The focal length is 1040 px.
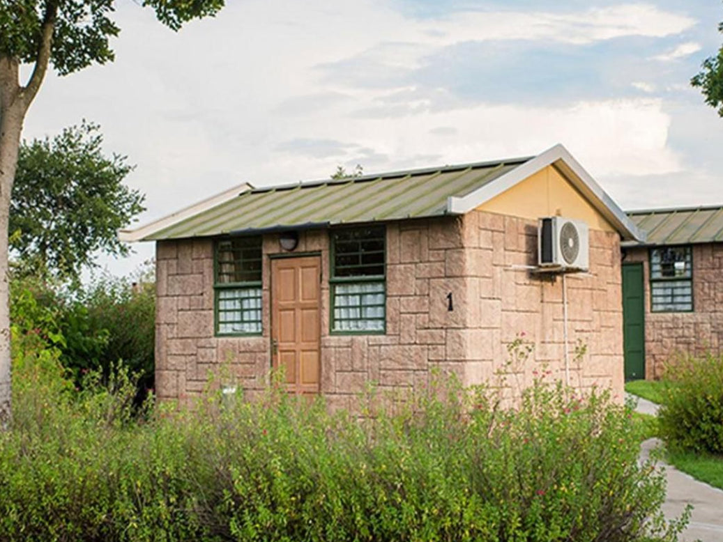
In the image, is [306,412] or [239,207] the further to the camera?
[239,207]

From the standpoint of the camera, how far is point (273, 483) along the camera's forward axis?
231 inches

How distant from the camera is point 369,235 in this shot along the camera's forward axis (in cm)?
1284

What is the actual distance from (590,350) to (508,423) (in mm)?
8382

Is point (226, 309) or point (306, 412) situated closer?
point (306, 412)

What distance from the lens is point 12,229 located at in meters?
40.2

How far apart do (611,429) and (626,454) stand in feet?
0.54

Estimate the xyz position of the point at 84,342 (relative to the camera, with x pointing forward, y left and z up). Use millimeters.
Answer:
(14906, 3932, -1017)

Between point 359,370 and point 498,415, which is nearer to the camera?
point 498,415

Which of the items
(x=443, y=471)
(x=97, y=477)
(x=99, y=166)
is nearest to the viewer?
(x=443, y=471)

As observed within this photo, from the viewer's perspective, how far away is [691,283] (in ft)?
67.2

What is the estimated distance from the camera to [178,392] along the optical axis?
14.3 metres

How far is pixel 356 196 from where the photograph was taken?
14.0m

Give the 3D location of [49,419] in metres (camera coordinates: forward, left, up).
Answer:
(7.92, 2.35, -1.12)

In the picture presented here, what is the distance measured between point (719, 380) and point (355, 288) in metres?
4.40

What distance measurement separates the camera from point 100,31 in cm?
1055

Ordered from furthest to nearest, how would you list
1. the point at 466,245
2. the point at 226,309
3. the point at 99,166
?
the point at 99,166, the point at 226,309, the point at 466,245

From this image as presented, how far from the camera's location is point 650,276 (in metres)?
21.0

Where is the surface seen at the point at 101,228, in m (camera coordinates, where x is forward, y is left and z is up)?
(40.89, 10.13, 1.64)

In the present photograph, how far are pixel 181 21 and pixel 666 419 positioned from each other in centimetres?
688

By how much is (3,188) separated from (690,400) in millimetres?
7448

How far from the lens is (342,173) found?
32.2 m

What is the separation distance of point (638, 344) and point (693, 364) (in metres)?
9.25
